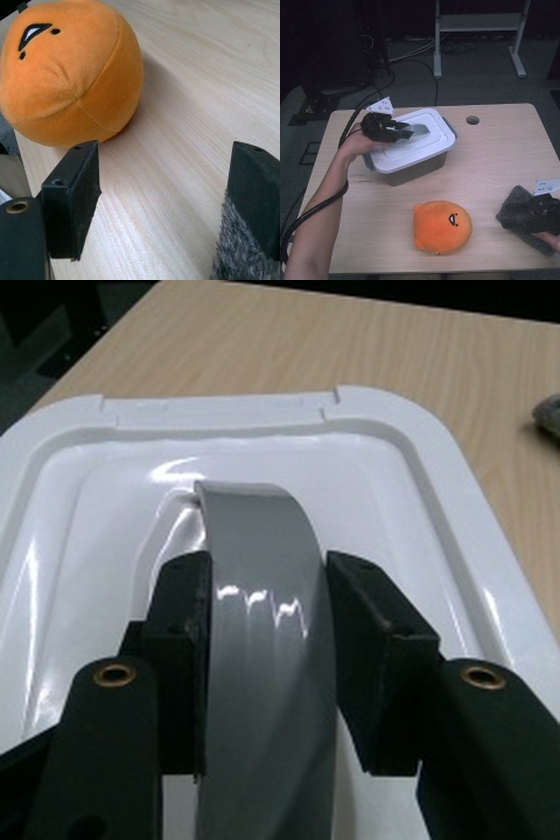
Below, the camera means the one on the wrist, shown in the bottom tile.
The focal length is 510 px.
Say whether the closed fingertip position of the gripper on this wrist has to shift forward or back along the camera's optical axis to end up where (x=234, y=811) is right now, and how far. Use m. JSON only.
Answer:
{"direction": "back", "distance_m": 0.028}

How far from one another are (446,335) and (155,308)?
284 mm

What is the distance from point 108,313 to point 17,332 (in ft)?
1.128

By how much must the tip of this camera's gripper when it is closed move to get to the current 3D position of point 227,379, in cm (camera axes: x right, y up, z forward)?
(-4.3, 16.2, 31.8)

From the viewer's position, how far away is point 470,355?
0.454 metres

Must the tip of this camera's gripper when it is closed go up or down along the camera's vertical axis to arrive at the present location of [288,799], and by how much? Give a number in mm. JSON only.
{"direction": "down", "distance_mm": 34}

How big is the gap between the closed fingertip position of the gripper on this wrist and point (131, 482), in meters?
0.120

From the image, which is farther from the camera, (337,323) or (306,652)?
(337,323)

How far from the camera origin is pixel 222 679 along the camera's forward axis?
0.087m

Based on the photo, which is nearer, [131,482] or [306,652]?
[306,652]

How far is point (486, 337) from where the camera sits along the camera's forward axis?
472mm

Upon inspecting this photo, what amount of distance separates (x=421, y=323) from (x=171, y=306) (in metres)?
0.246

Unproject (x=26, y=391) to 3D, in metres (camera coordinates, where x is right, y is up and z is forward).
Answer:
(-0.797, 0.534, 1.503)

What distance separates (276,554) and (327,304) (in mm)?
474

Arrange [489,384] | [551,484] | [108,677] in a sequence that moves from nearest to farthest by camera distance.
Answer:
[108,677] → [551,484] → [489,384]

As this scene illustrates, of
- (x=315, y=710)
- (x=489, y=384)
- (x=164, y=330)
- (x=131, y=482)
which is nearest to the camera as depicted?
(x=315, y=710)

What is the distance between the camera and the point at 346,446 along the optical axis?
0.215 metres

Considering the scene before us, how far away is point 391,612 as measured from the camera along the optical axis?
83mm

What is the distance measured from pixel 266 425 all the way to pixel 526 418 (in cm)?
27.8

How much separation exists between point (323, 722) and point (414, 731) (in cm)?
1.6

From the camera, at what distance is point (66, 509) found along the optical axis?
199 mm

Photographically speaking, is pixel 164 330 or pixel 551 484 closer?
pixel 551 484

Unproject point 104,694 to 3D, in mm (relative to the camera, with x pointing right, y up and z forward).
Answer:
(-23, -17, 63)

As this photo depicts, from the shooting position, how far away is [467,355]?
454 millimetres

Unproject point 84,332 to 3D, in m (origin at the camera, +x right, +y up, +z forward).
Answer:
(-0.607, 0.710, 1.507)

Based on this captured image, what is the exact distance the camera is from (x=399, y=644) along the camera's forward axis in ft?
0.251

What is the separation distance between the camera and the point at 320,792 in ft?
0.295
